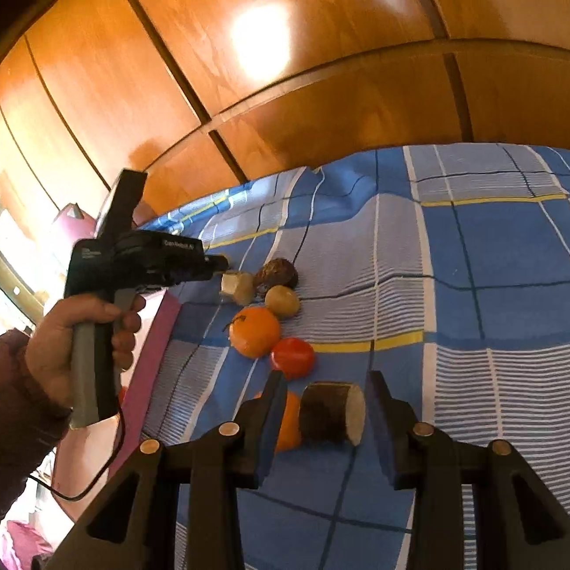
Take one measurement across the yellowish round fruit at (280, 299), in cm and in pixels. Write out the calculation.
Actual size ≈ 3.1 cm
Endpoints: (268, 290), (297, 313)
Apparent size = √((297 - 268)² + (313 - 290)²) = 37 px
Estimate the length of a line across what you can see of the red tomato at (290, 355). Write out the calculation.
Actual size ≈ 3.0 cm
Endpoints: (275, 343), (311, 371)
Apparent size = √((311 - 275)² + (371 - 343)²) = 46 px
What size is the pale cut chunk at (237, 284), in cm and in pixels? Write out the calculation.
Actual size ≈ 3.0 cm
Endpoints: (236, 304), (239, 272)
Apparent size = √((239 - 236)² + (304 - 272)²) = 32 px
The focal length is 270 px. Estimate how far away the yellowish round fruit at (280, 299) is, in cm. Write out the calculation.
Distance = focal length × actual size / apparent size = 270 × 3.1 / 37 = 22.6 cm
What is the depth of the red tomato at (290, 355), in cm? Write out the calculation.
Distance = focal length × actual size / apparent size = 270 × 3.0 / 46 = 17.6 cm
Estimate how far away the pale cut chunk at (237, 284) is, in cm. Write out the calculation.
Distance = focal length × actual size / apparent size = 270 × 3.0 / 32 = 25.3 cm
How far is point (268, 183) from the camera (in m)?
0.40
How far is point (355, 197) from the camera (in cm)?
28.6
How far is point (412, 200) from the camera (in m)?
0.24
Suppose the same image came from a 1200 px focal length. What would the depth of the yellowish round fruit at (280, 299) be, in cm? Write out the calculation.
Distance = focal length × actual size / apparent size = 1200 × 3.1 / 37 = 100.5 cm
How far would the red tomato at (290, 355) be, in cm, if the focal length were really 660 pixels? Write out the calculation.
Distance = focal length × actual size / apparent size = 660 × 3.0 / 46 = 43.0 cm
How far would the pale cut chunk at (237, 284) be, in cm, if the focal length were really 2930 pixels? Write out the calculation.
Distance = focal length × actual size / apparent size = 2930 × 3.0 / 32 = 274.7 cm
